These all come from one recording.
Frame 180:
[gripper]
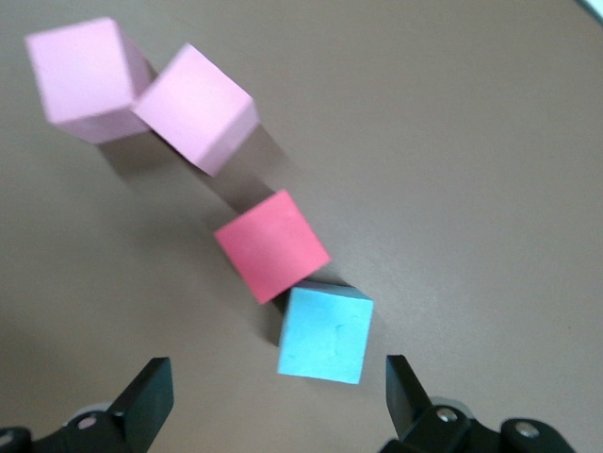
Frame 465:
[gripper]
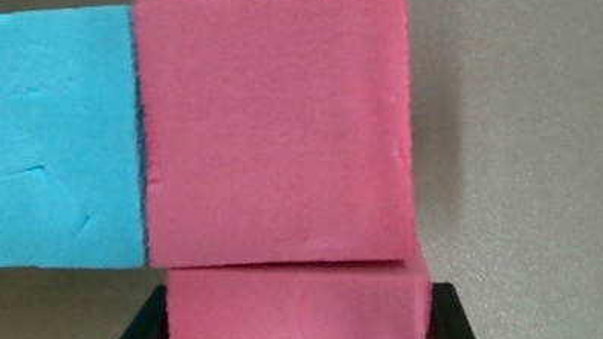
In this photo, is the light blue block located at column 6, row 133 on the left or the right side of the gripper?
left
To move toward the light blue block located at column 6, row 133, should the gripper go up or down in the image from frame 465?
up
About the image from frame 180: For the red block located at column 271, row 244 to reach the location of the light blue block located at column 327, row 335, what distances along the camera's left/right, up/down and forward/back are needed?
39 millimetres to the right; 64 millimetres down; 2 millimetres forward
